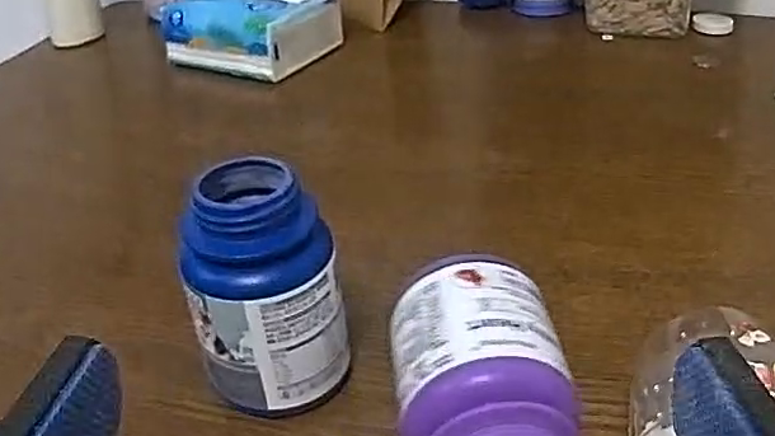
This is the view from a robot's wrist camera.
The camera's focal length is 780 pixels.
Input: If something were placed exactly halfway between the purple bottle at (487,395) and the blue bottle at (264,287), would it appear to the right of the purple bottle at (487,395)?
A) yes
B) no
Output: B
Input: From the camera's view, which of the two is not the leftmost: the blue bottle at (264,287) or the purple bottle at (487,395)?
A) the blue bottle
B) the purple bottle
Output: B
